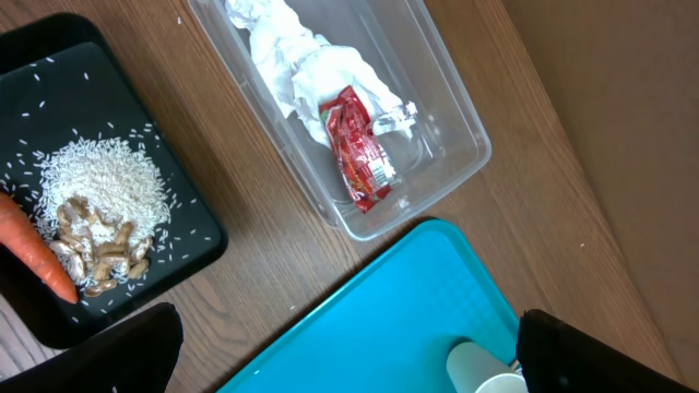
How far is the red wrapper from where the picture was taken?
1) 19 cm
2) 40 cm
2)
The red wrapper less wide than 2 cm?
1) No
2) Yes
1)
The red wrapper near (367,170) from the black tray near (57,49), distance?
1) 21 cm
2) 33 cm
2)
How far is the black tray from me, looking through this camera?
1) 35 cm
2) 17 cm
1)
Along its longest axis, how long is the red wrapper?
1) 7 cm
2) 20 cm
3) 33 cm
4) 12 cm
4)
